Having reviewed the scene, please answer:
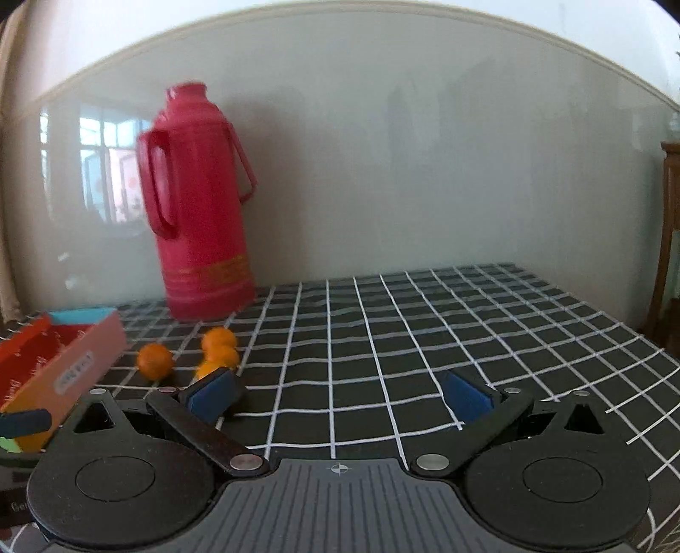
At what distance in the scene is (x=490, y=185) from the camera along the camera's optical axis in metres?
0.53

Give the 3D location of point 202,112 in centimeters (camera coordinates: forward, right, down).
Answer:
(35.8, -18.6, -24.9)

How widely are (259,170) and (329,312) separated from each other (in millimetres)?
277

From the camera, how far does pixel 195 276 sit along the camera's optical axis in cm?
40.8

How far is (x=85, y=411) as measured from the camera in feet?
0.20

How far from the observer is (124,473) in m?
0.04

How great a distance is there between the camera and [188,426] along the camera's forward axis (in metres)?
0.07

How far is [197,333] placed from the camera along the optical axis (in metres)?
0.39

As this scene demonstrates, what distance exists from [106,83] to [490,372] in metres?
0.82

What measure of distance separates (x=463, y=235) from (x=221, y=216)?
417 millimetres

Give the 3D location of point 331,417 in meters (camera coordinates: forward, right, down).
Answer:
(0.229, -0.005, 0.095)

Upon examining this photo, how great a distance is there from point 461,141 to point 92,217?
745 mm

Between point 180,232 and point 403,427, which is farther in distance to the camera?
point 180,232

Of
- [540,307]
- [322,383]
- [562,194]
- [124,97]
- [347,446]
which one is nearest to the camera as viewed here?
[347,446]

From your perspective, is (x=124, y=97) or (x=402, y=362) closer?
(x=402, y=362)

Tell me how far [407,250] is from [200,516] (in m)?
0.55

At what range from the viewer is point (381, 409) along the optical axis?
9.20 inches

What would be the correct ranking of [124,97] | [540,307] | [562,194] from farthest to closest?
1. [562,194]
2. [124,97]
3. [540,307]

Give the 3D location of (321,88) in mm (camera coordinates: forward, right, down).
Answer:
(465, -29, -352)

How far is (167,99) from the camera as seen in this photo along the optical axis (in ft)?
1.19

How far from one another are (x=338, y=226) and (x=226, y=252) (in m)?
0.20

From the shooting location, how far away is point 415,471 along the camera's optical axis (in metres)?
0.05
